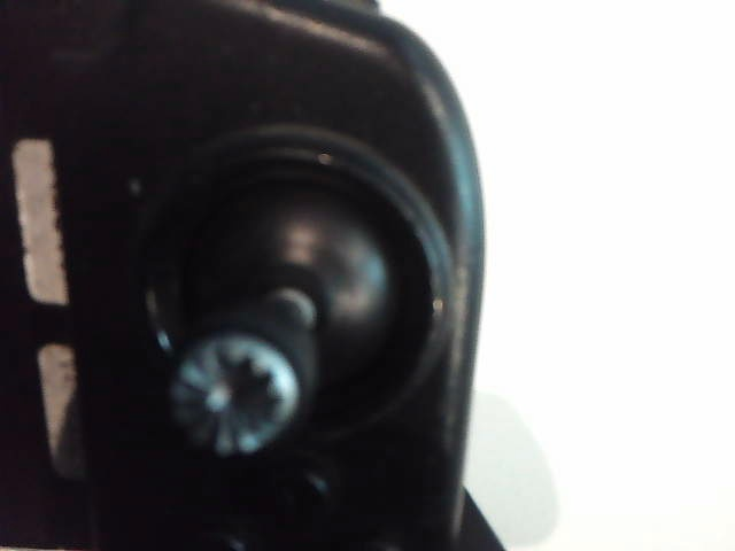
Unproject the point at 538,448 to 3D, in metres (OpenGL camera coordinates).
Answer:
(0.032, -0.034, -0.103)

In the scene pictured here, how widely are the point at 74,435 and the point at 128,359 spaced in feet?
0.053

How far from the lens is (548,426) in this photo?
0.331 ft

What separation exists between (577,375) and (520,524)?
1.40 inches

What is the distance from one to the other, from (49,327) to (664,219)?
0.304ft

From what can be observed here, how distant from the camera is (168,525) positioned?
2.62 inches

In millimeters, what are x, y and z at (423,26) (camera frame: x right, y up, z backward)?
(8, 38, -80)

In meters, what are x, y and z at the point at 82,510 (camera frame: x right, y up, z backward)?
(-0.040, -0.032, -0.072)

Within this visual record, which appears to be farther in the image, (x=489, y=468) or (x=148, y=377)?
(x=489, y=468)

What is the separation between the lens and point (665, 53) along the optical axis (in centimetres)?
8.0

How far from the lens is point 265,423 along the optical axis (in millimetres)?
52

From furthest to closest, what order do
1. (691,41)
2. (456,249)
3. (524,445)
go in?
1. (524,445)
2. (691,41)
3. (456,249)

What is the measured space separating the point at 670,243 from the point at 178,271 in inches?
3.10

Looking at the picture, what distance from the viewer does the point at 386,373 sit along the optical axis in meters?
0.057

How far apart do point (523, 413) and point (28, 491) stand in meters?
0.082

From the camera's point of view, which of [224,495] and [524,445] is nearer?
[224,495]

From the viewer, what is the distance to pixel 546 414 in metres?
0.100

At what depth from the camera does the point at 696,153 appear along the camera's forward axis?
0.085m

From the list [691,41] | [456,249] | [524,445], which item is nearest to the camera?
[456,249]

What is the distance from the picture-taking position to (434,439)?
0.058 metres

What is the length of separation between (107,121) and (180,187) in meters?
0.010

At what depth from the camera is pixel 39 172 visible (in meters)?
0.059

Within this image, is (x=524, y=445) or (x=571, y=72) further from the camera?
(x=524, y=445)
